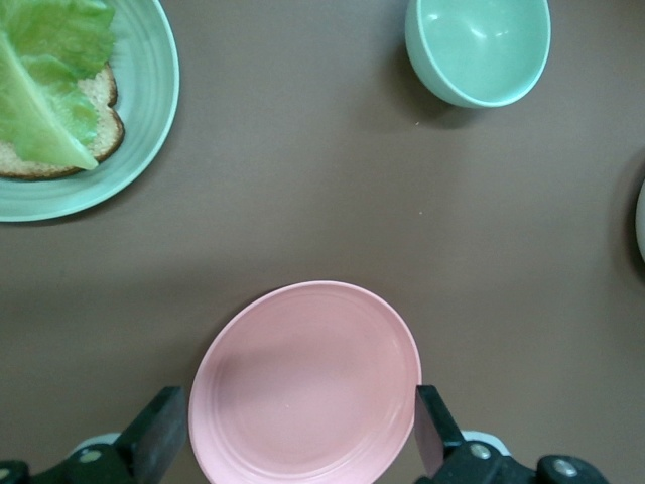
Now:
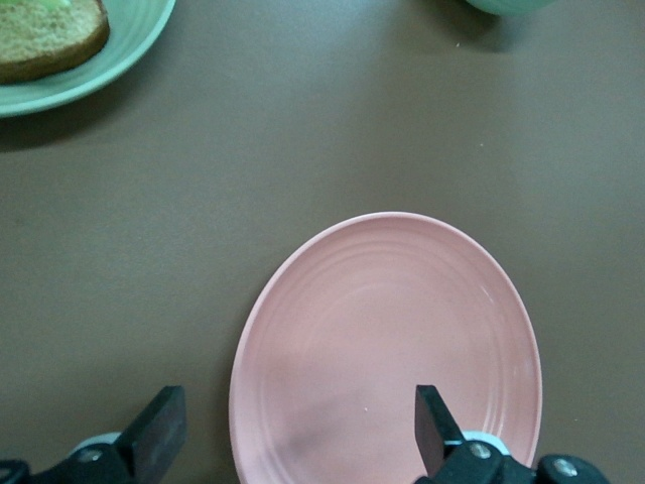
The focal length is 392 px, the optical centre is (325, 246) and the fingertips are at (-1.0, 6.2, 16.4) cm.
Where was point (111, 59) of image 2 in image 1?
[126, 157]
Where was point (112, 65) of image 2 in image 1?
[127, 163]
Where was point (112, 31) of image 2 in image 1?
[126, 133]
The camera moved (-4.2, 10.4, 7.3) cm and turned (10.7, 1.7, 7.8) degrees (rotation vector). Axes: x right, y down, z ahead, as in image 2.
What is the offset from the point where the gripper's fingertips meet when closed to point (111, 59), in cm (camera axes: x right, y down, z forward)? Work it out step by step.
In image 1: (126, 157)
Lens distortion: small
Corrected for the turn = (126, 157) rotated by (-10.7, -1.7, -7.8) degrees = (110, 259)
Shift in y = 259 - 59 = 200 px
Pixels from centre = 259 - 246 = 13 px
Depth = (focal length · move down - pixels from centre · move ahead) / shift = (392 · 10.4 - 13 · 7.3) / 200 = (4076.8 - 94.9) / 200 = 3981.9 / 200 = 19.9 cm
Right of the camera ≈ -11.0 cm
Down from the camera ≈ -9.6 cm
From the fingertips = (right, down, depth) - fingertips = (-11.0, -9.6, 19.9) - (-1.0, 6.2, 16.4) = (-10.0, -15.8, 3.5) cm
Would the fingertips close on that exact spot? no
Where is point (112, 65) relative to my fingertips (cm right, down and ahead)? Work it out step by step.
In image 1: (127, 163)
Lens distortion: small
Corrected for the turn = (127, 163) rotated by (-10.7, -1.7, -7.8) degrees = (111, 265)
Shift in y = 265 - 65 = 200 px
Pixels from centre = 265 - 246 = 19 px
Depth = (focal length · move down - pixels from centre · move ahead) / shift = (392 · 10.4 - 19 · 7.3) / 200 = (4076.8 - 138.7) / 200 = 3938.1 / 200 = 19.7 cm
Right of the camera ≈ -10.9 cm
Down from the camera ≈ -9.2 cm
From the fingertips = (right, down, depth) - fingertips = (-10.9, -9.2, 19.7) - (-1.0, 6.2, 16.4) = (-9.9, -15.4, 3.3) cm
Would the fingertips close on that exact spot? no
